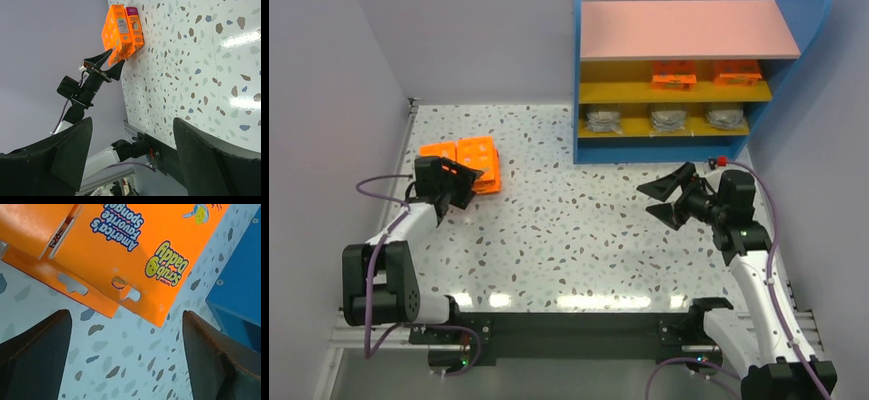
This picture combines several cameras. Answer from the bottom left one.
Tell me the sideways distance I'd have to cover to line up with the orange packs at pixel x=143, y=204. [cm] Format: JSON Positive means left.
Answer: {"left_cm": -1.0}
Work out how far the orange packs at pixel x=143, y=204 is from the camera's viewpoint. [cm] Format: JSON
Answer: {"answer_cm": 13.2}
